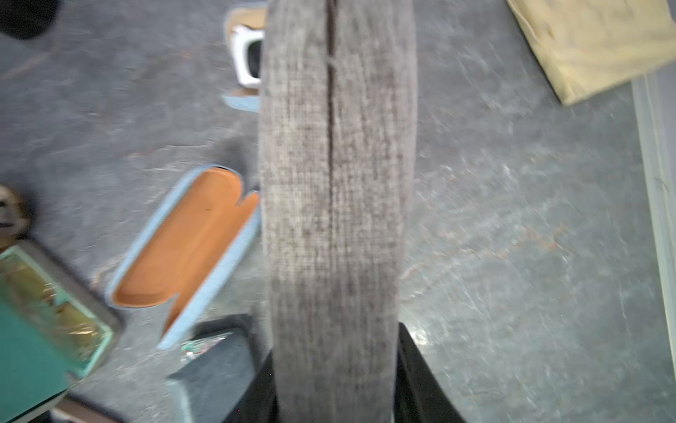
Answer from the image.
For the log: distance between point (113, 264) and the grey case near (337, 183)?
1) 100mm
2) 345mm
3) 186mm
2

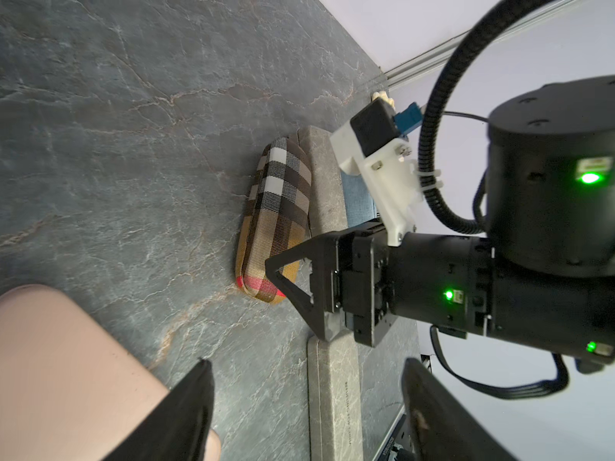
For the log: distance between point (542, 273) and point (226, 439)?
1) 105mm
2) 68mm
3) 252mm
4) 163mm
3

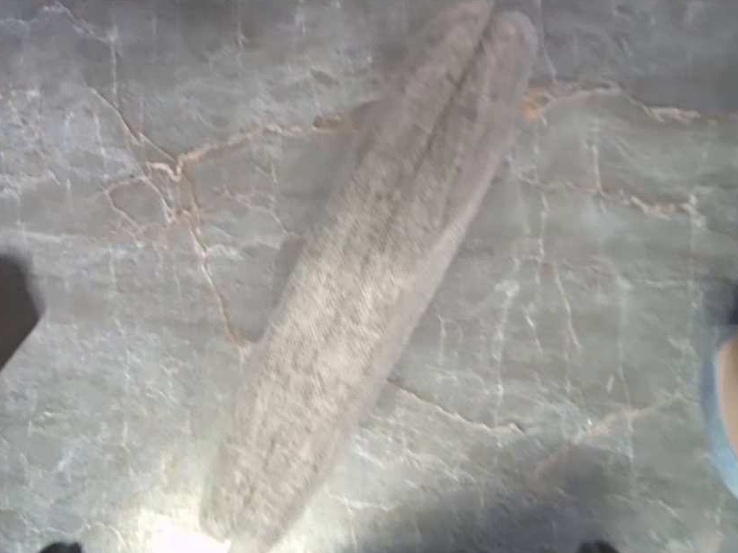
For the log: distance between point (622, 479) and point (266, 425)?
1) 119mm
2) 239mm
1

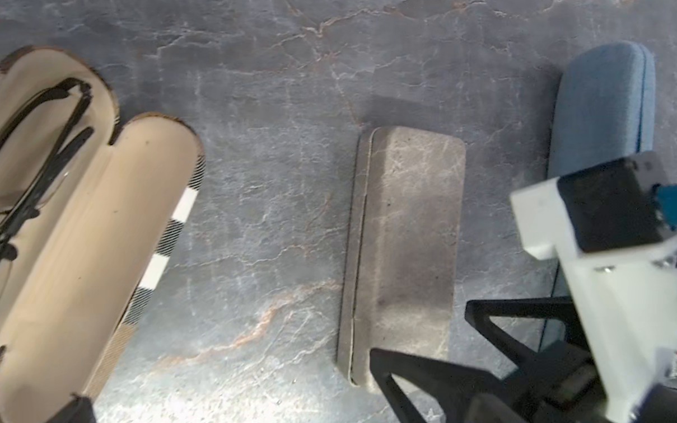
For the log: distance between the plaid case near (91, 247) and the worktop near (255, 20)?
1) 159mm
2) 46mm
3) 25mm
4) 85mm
1

